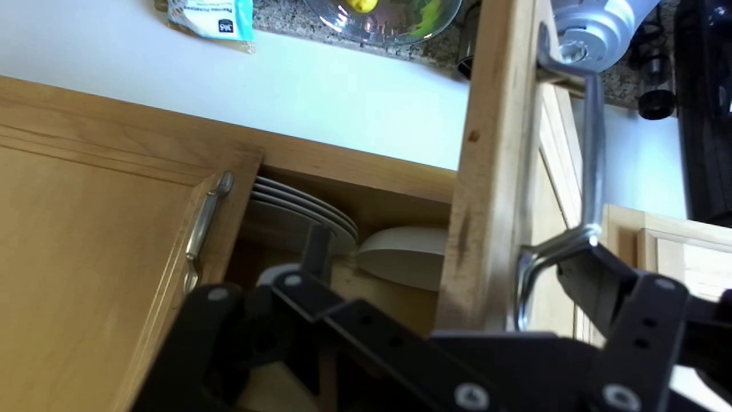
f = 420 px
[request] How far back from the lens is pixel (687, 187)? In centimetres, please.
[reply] 64.4 cm, roughly.
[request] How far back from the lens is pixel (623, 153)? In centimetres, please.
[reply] 85.0 cm, roughly.
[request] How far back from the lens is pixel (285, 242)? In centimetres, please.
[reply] 65.4 cm, roughly.
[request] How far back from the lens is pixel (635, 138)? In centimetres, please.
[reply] 86.1 cm, roughly.
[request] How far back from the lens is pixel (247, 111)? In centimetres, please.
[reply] 83.4 cm, roughly.
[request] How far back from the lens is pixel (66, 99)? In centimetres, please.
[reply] 46.9 cm, roughly.
